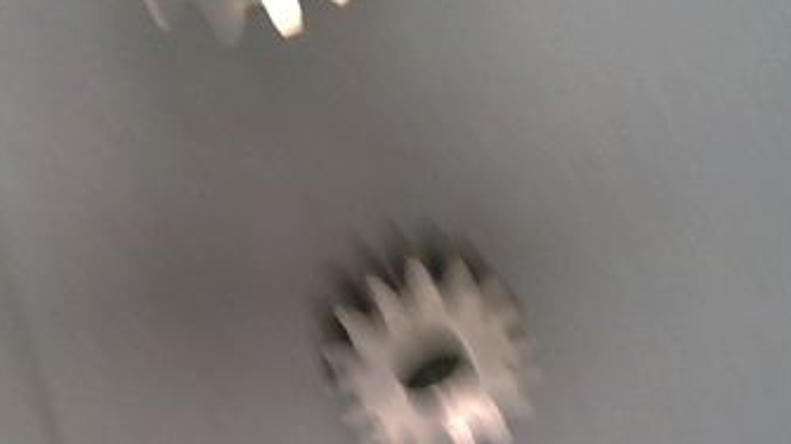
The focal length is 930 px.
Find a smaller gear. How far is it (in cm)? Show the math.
Position in the image: (428, 362)
Edge pixels: (346, 396), (523, 332)
Apparent size = sqrt((523 - 346)^2 + (396 - 332)^2) = 188 px
Real size ≈ 3.8 cm
Depth = focal length * real size / apparent size = 930 * 3.8 / 188 = 18.8 cm
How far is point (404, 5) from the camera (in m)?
0.180
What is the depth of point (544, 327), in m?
0.216
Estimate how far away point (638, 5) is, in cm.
18.5
